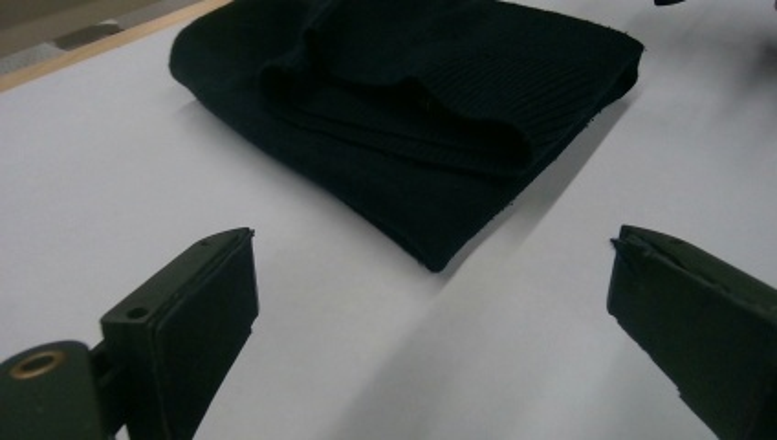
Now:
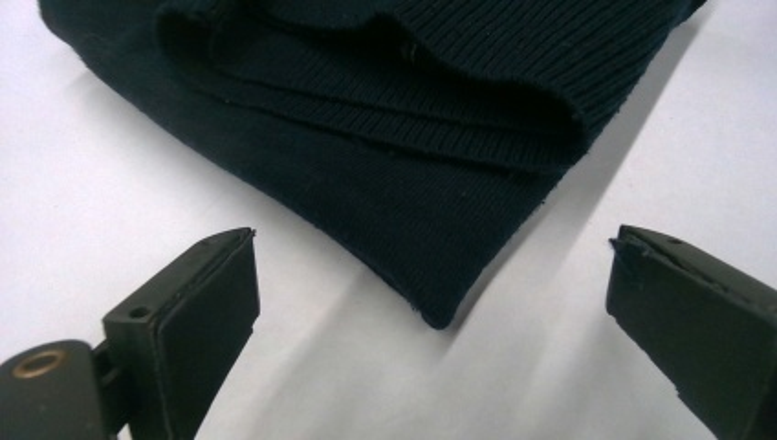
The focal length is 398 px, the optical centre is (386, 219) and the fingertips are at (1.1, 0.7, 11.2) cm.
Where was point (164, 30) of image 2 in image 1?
[264, 77]
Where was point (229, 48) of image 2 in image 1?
[305, 90]
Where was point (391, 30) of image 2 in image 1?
[414, 87]
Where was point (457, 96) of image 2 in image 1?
[455, 130]
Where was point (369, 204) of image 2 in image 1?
[393, 190]
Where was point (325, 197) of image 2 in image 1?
[363, 184]
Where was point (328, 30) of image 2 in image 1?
[371, 85]
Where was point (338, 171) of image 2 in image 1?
[373, 170]
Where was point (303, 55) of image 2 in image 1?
[352, 101]
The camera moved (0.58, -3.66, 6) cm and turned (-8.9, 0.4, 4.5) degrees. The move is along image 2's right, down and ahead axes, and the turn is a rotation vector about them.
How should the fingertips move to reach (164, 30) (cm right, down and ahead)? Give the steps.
In image 1: (264, 77)
Lens distortion: small
Corrected for the turn = (264, 77) rotated by (8.9, -0.4, -4.5) degrees = (238, 13)
Shift in x = 238 - 164 = 74 px
Pixels from centre = 238 - 386 = -148 px
Depth = (focal length × move right - pixels from centre × move ahead) / shift = (398 × 0.58 - (-148) × 6) / 74 = (230.84 - (-888)) / 74 = 1118.84 / 74 = 15.1 cm
Right of the camera ≈ -8.6 cm
Down from the camera ≈ -7.2 cm
From the fingertips = (right, down, depth) - fingertips = (-8.6, -7.2, 15.1) - (1.1, 0.7, 11.2) = (-9.7, -7.9, 3.9) cm
Between the fingers? no
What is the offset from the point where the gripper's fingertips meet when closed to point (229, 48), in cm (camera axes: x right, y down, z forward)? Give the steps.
In image 1: (305, 90)
Lens distortion: small
Corrected for the turn = (305, 90) rotated by (8.9, -0.4, -4.5) degrees = (284, 25)
Shift in x = 284 - 229 = 55 px
Pixels from centre = 284 - 386 = -102 px
Depth = (focal length × move right - pixels from centre × move ahead) / shift = (398 × 0.58 - (-102) × 6) / 55 = (230.84 - (-612)) / 55 = 842.84 / 55 = 15.3 cm
Right of the camera = (x - centre x) × depth / focal length = (229 - 386) × 15.3 / 398 = -6.0 cm
Down from the camera = (y - centre y) × depth / focal length = (48 - 219) × 15.3 / 398 = -6.6 cm
From the fingertips = (right, down, depth) - fingertips = (-6.0, -6.6, 15.3) - (1.1, 0.7, 11.2) = (-7.1, -7.3, 4.1) cm
Between the fingers? no
